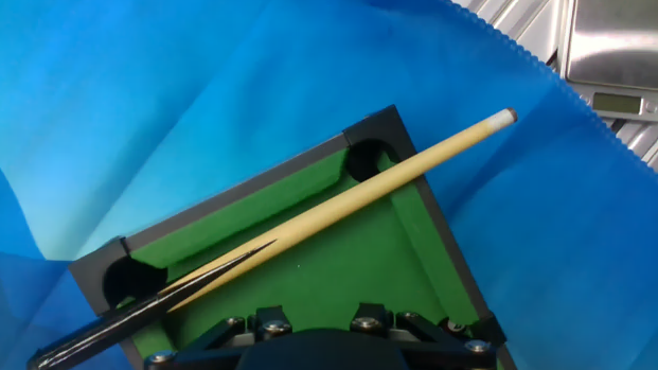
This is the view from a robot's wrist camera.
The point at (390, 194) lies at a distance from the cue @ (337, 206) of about 1.6in.
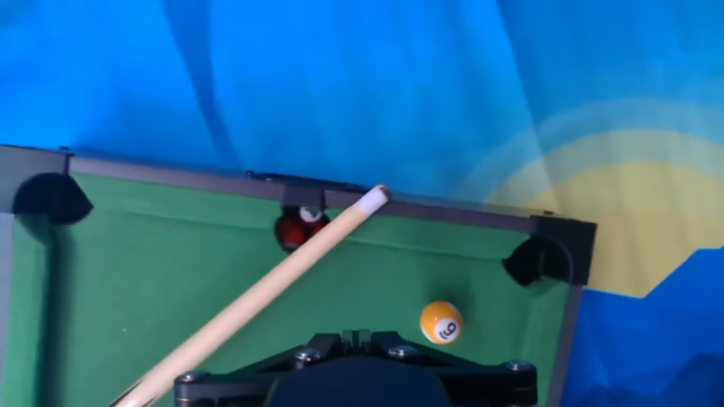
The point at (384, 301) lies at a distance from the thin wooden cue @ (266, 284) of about 3.0in.
